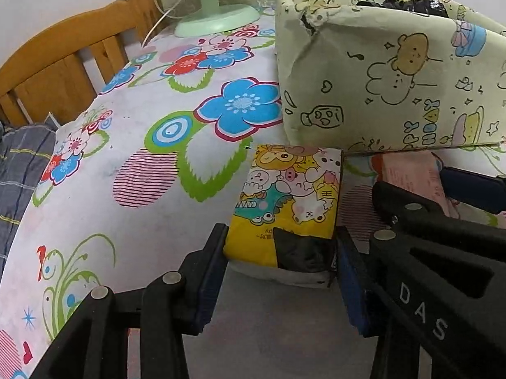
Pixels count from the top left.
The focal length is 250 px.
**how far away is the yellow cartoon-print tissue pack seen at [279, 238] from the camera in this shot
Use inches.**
It's 4.1 inches away.

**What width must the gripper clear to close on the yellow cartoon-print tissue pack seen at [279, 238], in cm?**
Around 4.5 centimeters across.

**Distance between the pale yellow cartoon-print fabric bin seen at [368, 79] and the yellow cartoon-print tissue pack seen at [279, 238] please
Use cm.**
approx 8.7 centimeters

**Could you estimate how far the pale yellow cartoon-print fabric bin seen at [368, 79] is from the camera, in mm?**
Approximately 116 millimeters.

